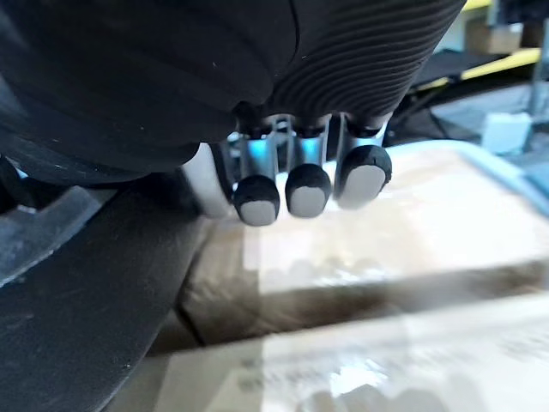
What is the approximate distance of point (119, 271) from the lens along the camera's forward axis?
0.079 m

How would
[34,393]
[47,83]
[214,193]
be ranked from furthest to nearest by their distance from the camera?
[214,193] > [34,393] > [47,83]

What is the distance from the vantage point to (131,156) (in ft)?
0.211

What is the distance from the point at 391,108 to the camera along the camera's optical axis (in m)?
0.079

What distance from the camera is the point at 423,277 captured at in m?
0.156

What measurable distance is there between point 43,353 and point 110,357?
0.055ft

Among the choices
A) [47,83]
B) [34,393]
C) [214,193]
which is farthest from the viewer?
[214,193]

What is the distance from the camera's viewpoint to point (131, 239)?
3.26 inches

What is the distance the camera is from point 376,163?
8.8 centimetres

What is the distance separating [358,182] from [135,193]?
0.255ft

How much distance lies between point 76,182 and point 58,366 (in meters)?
0.049

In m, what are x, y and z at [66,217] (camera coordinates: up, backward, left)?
(0.000, -0.075, 0.058)

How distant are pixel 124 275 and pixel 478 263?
18.3cm

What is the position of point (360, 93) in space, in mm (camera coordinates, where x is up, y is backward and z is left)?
(34, -72, -26)

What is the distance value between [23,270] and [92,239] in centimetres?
1.8

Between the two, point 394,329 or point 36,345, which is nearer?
point 36,345

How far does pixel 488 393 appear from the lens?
11.4cm

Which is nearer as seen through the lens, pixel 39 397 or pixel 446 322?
pixel 39 397

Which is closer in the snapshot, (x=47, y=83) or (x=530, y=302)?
(x=47, y=83)

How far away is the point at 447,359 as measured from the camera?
12.8cm

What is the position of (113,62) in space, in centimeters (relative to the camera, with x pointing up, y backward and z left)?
(2.7, -4.6, 2.7)

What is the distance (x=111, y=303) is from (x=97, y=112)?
0.054 metres

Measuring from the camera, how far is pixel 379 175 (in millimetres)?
92
